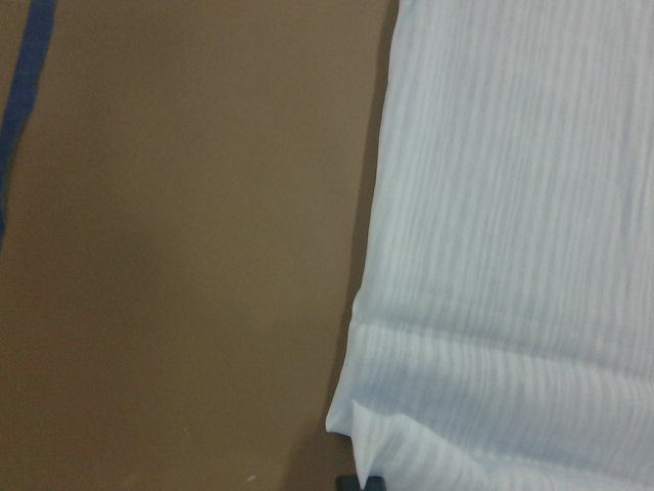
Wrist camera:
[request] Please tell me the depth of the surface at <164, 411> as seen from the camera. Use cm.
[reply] Roughly 17.3 centimetres from the viewpoint.
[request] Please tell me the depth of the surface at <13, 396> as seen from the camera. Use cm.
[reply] Roughly 16.9 centimetres from the viewpoint.
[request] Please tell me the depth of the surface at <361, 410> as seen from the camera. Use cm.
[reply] Roughly 17.4 centimetres from the viewpoint.
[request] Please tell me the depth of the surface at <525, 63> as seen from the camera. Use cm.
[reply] Roughly 19.5 centimetres from the viewpoint.
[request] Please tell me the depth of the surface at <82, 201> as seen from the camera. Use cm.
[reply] Roughly 17.5 centimetres from the viewpoint.
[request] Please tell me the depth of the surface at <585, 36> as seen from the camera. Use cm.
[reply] Roughly 19.8 centimetres from the viewpoint.
